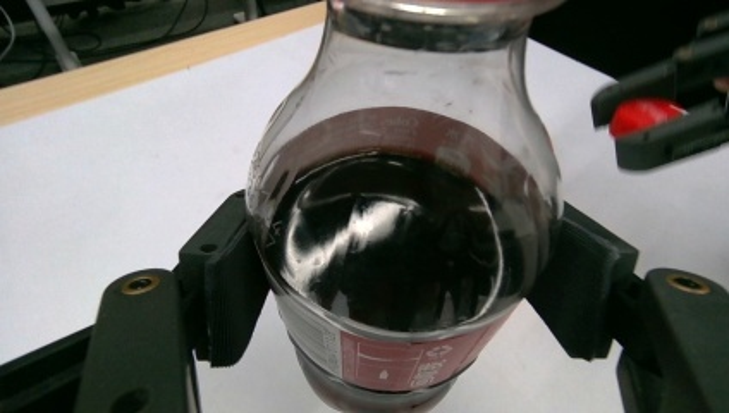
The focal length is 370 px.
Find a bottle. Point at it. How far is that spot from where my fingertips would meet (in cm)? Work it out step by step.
Where the fingertips would meet: pixel (398, 228), depth: about 11.2 cm
Bottle: pixel (403, 202), depth: about 6.9 cm
Forward = object depth - fingertip depth = 6.9 - 11.2 = -4.3 cm
Right of the fingertips: about -0.3 cm
Down from the fingertips: about -0.7 cm
Total distance = sqrt(forward^2 + right^2 + down^2) = sqrt((-4.3)^2 + (-0.3)^2 + (-0.7)^2) = 4.4 cm
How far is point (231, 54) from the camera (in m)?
0.412
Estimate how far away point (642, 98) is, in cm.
19.7
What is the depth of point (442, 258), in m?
0.070
